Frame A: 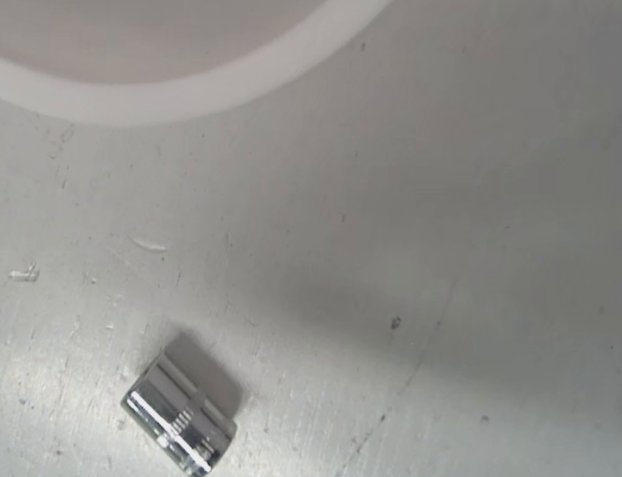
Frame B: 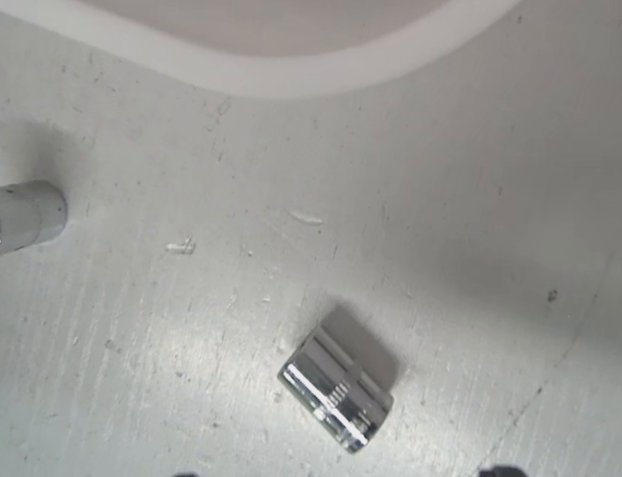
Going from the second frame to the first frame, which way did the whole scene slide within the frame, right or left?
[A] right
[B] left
B
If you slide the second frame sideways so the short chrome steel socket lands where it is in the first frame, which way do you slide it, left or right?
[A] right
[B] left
B
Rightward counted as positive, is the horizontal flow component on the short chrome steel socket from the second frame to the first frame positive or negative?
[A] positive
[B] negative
B
